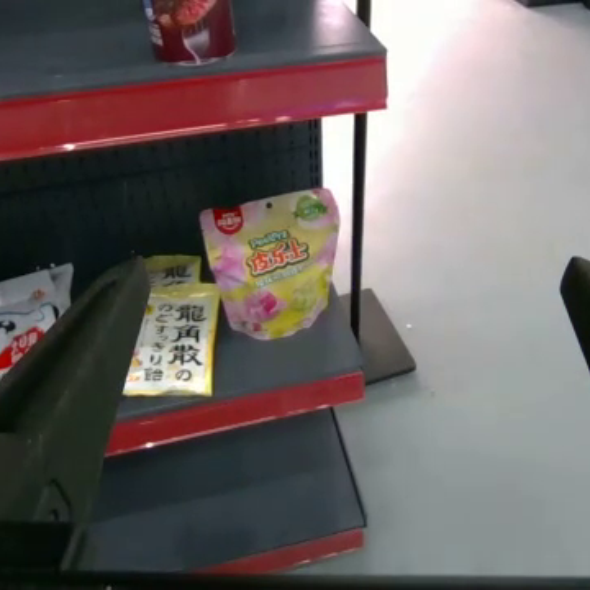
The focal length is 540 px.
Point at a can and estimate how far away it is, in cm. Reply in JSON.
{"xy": [190, 31], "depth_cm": 38.1}
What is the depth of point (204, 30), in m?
0.385
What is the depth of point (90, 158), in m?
0.769
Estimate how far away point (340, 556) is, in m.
1.032
